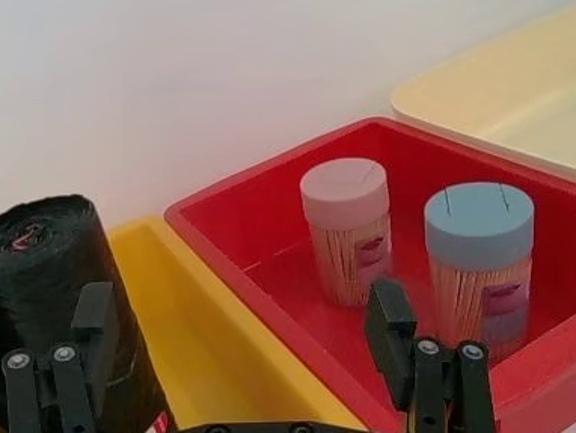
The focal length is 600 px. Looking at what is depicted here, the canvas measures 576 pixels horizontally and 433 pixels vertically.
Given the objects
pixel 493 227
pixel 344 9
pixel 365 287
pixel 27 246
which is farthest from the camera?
pixel 344 9

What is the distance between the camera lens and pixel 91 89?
0.417 metres

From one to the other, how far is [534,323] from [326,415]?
18.7 cm

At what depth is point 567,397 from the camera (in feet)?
0.965

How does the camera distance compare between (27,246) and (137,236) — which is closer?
(27,246)

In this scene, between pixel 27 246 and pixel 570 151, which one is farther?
pixel 570 151

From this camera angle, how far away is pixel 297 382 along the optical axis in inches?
9.84

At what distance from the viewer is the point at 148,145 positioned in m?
0.456

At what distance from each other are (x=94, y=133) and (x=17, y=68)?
70mm

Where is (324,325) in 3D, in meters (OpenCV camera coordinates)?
(0.024, 0.071, 0.391)

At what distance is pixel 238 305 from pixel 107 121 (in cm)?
20.0

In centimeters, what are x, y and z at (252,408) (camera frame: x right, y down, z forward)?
(-2.0, 10.6, 32.6)

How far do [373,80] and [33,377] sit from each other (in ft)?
1.517

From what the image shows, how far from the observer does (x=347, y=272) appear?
1.266 ft

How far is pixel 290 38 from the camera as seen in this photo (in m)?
0.489

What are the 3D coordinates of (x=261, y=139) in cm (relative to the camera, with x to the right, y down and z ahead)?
(-2.3, -6.5, 51.1)

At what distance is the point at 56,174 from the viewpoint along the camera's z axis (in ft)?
1.389

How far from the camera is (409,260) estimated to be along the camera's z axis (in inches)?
17.14

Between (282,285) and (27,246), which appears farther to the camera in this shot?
(282,285)

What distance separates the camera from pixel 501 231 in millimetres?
299

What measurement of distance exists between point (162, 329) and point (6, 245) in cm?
22.3

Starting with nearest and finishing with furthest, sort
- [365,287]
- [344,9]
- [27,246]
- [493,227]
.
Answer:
[27,246], [493,227], [365,287], [344,9]

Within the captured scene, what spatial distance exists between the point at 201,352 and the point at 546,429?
0.200m
